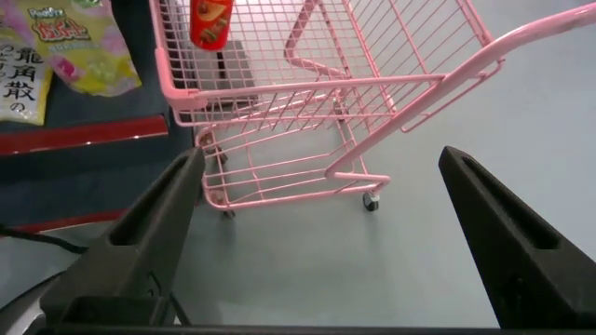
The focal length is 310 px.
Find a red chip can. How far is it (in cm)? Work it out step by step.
Position in the image: (211, 21)
Opposite edges: (190, 25), (229, 25)
Size in the image = 229 - 190 = 39 px
Real size ≈ 6.3 cm
Depth = focal length * real size / size in the image = 310 * 6.3 / 39 = 50.1 cm
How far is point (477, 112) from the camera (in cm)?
136.2
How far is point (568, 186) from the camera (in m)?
1.347
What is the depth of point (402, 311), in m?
1.035
